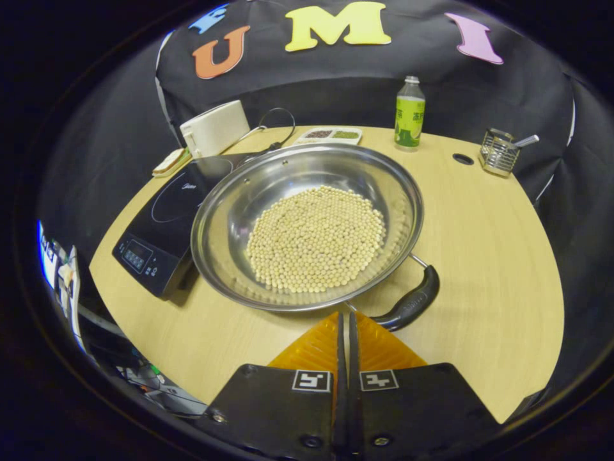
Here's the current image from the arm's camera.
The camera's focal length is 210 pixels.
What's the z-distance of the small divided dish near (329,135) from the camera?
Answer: 50.6 cm
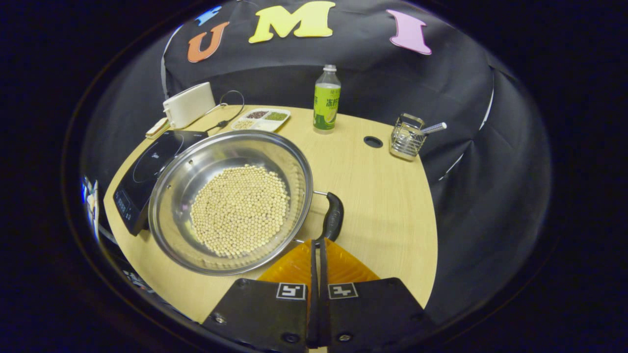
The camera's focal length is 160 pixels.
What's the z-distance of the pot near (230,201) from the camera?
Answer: 24.2 cm
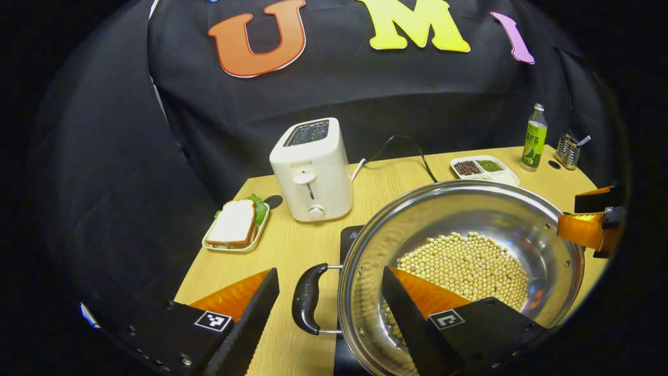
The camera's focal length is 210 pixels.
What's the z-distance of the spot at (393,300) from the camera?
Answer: 11.6 cm
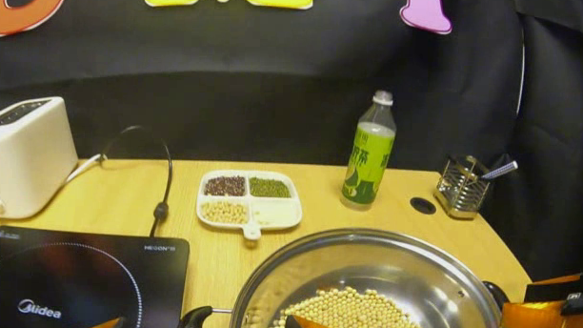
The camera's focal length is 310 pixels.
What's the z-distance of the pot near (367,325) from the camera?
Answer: 26.2 cm
